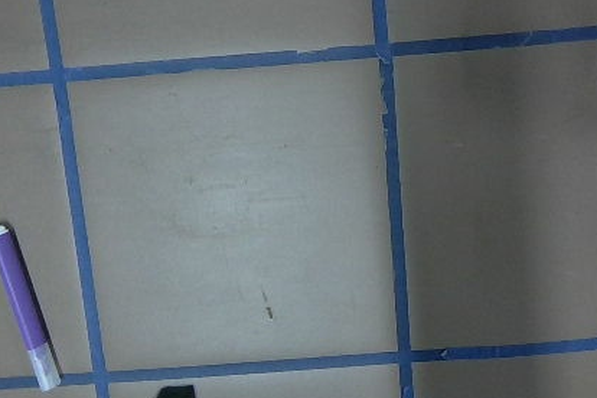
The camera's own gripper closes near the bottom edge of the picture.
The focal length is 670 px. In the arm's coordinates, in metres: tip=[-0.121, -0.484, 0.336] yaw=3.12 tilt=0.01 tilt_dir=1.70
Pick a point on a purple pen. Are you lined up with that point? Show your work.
Purple pen: at (23, 304)
Going straight down, the gripper lands at: (365, 179)
Error right in the picture ~ -0.263 m
Error up in the picture ~ -0.090 m
Picture right, in the arm's axes = (cos(yaw), sin(yaw)) = (cos(3.12), sin(3.12)) = (-1.000, 0.022)
Picture up, in the arm's axes = (-sin(yaw), cos(yaw)) = (-0.022, -1.000)
Move = error right * picture right + error up * picture up = -0.263 * (-1.000, 0.022) + (-0.090) * (-0.022, -1.000) = (0.265, 0.084) m
New position = tip + move = (-0.121, -0.484) + (0.265, 0.084) = (0.144, -0.400) m
Length of the move = sqrt(0.265**2 + 0.084**2) = 0.278 m
Lined up (within 0.02 m)? 0.278 >= 0.02, so no
